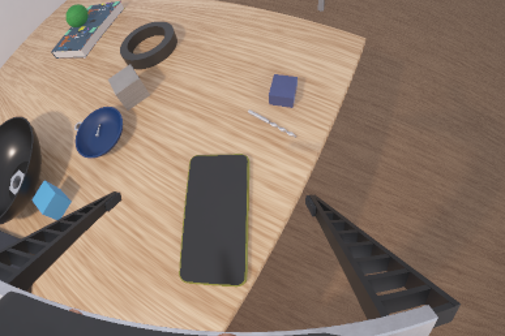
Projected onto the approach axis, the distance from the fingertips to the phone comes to 131 millimetres.
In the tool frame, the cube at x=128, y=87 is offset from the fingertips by 153 millimetres to the left, 70 millimetres up and 234 millimetres forward.
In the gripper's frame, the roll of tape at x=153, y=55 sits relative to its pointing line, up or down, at 125 millimetres up.
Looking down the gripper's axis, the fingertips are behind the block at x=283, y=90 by 218 millimetres.
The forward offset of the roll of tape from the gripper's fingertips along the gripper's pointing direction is 299 millimetres.
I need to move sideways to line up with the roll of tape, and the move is 136 millimetres to the left.
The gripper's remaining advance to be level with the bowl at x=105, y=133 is 233 millimetres.
